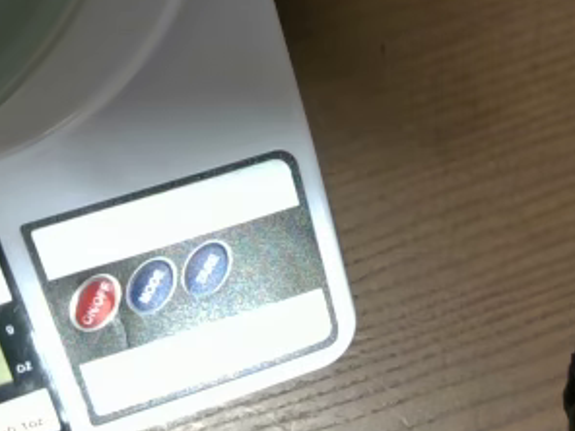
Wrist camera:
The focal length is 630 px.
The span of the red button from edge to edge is 0.6 in.
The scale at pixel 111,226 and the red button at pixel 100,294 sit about 0.7 in from each other.
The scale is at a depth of 6.0 in.
